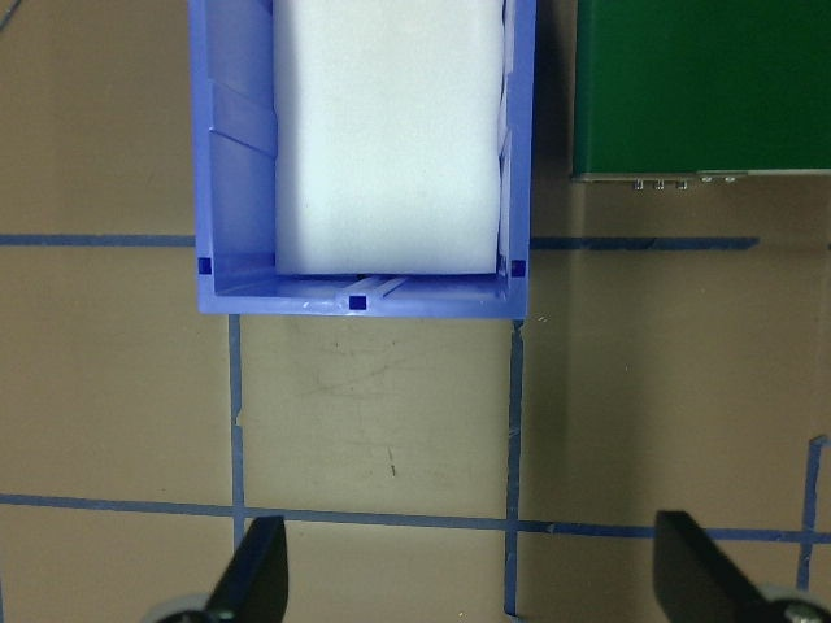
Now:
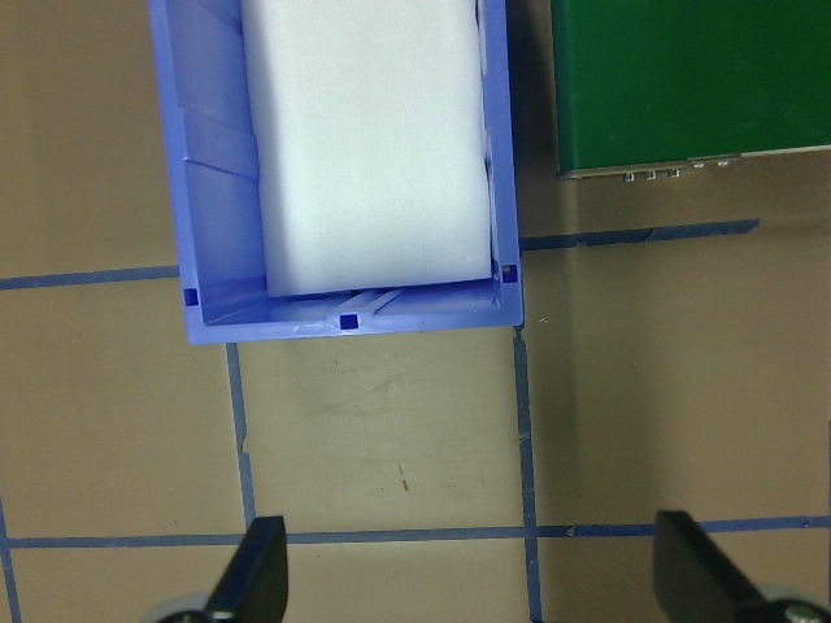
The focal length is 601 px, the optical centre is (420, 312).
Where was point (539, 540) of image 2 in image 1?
[519, 534]
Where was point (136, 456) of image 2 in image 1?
[130, 421]
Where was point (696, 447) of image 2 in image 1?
[680, 454]
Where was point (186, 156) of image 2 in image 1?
[211, 126]
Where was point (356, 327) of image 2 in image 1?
[364, 309]
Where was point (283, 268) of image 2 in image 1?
[293, 246]
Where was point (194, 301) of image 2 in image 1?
[207, 270]
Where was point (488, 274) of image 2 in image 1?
[493, 269]
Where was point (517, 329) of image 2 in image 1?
[516, 325]
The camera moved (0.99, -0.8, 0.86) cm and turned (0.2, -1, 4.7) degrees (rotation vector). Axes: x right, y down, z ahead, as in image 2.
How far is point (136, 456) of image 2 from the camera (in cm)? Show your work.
Match in image 1: (130, 421)
Lens distortion: small
With the camera's turn undone = (130, 421) rotated by (-0.2, 1, -4.7) degrees = (152, 445)
Disparity in x = 152 - 136 = 16 px
Pixels from centre = 152 - 420 = -268 px
Depth = (focal length · move right - pixels from centre · move ahead) / disparity = (601 · 0.99 - (-268) · 0.86) / 16 = (594.99 - (-230.48)) / 16 = 825.47 / 16 = 51.6 cm
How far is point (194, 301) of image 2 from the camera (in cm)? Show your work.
Match in image 1: (207, 270)
Lens distortion: small
With the camera's turn undone = (207, 270) rotated by (-0.2, 1, -4.7) degrees = (216, 289)
Disparity in x = 216 - 194 = 22 px
Pixels from centre = 216 - 420 = -204 px
Depth = (focal length · move right - pixels from centre · move ahead) / disparity = (601 · 0.99 - (-204) · 0.86) / 22 = (594.99 - (-175.44)) / 22 = 770.43 / 22 = 35.0 cm
